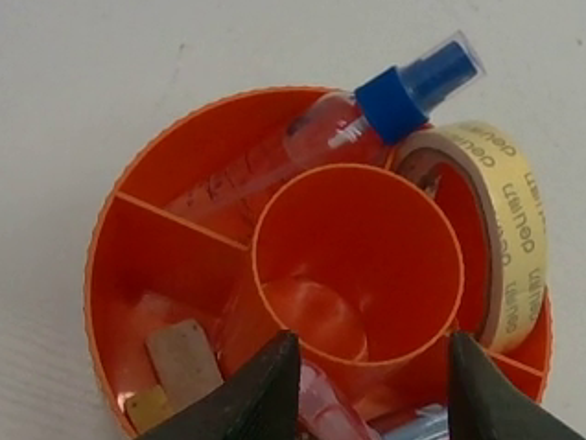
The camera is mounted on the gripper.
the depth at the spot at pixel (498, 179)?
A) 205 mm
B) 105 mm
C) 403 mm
A
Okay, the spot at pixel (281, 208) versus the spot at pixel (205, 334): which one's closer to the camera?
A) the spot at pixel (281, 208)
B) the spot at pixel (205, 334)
A
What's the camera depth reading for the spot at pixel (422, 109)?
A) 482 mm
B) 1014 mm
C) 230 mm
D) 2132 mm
C
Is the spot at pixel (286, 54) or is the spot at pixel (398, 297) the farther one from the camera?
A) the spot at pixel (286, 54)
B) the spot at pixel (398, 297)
A
